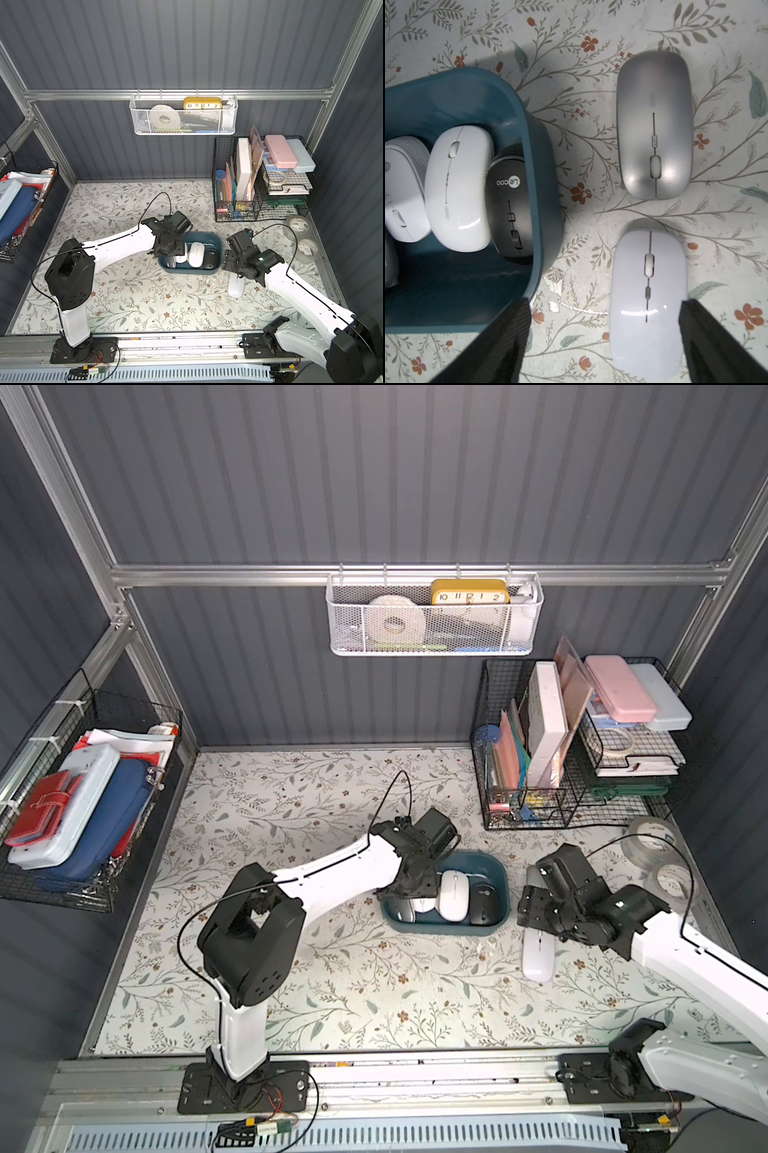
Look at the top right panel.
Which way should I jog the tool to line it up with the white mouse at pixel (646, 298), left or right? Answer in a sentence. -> Relative to the gripper, the white mouse at pixel (646, 298) is on the right.
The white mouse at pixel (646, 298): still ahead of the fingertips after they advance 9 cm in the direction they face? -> No.
